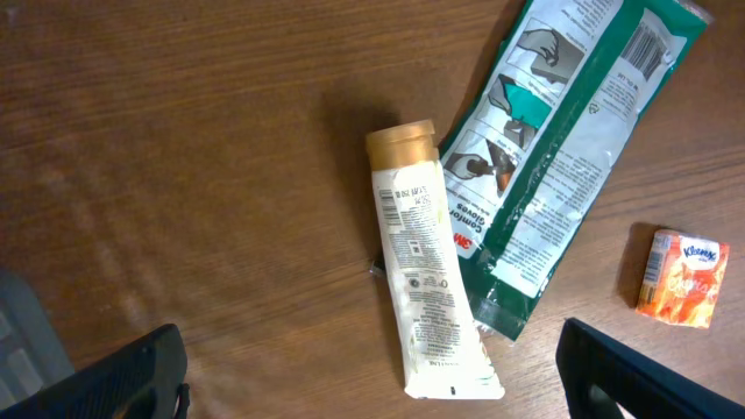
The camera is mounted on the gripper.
1. To move the barcode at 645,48 farther from the middle of the picture, which way would it have to go, left or right?
right
2. If the photo were a map with north at the top, would the barcode be south of the gold cap at 399,144?
no
3. If this photo were flipped top-to-bottom, which side of the barcode would the gold cap at 399,144 be on: left or right?
left
4. Cropping in from just one edge, from which edge, top or bottom, would the gold cap at 399,144 survive longer than the green packet at 594,52?
top
